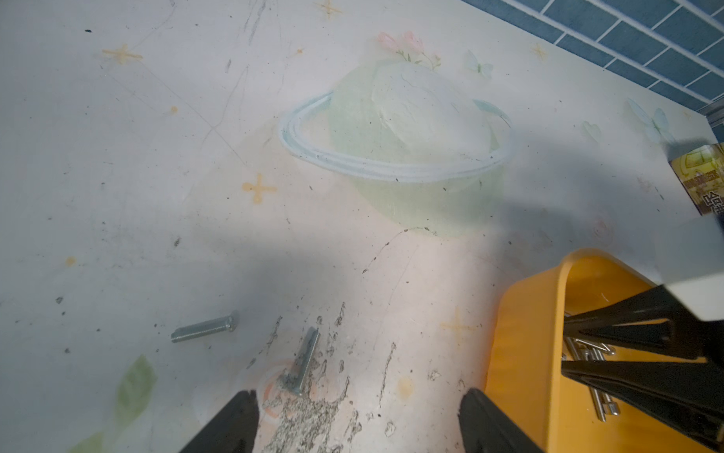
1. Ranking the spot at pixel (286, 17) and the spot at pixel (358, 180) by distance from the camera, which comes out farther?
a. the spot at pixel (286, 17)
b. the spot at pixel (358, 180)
a
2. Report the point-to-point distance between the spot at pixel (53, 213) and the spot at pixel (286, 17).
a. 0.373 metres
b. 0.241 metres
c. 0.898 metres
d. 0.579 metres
b
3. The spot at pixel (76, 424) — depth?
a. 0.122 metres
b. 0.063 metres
a
